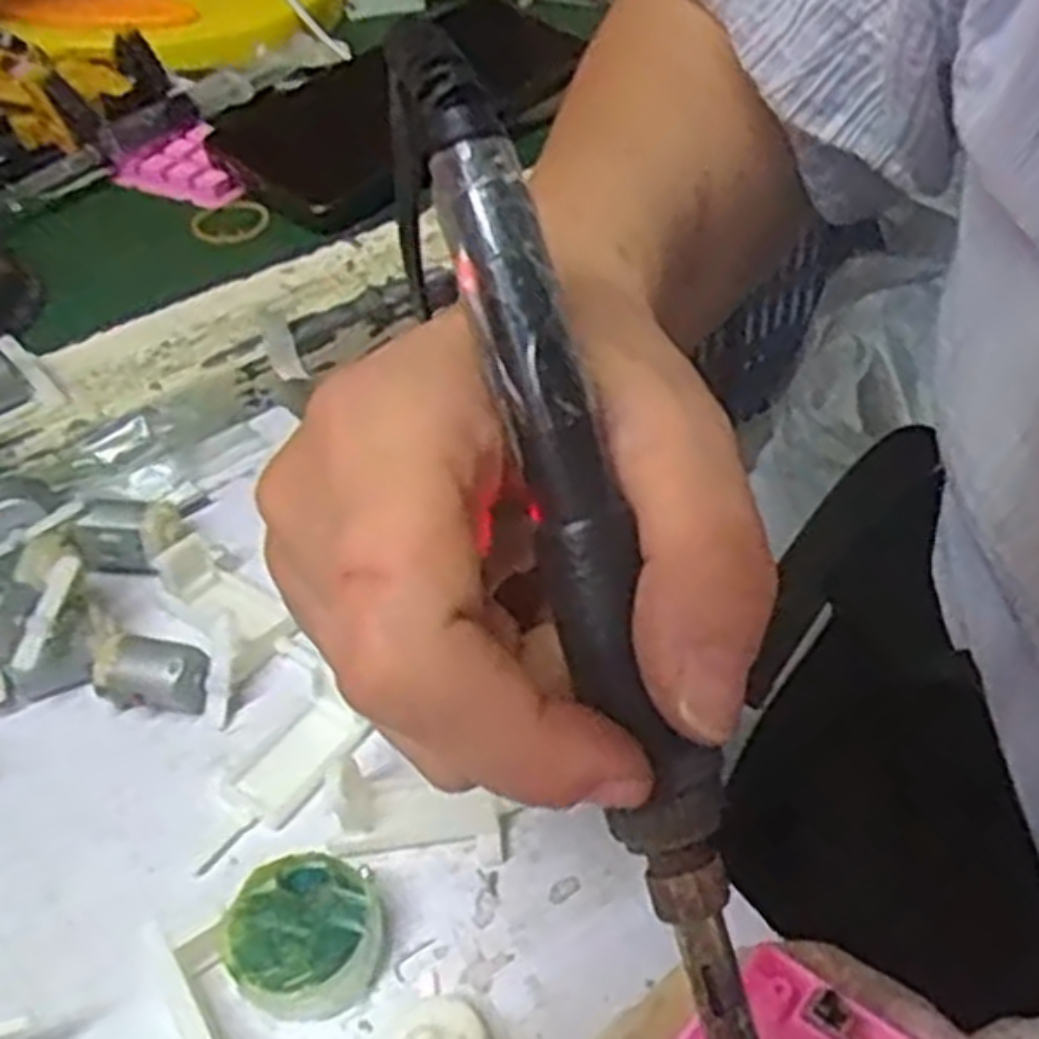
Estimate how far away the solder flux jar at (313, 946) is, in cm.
26.0
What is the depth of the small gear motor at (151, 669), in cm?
30.7
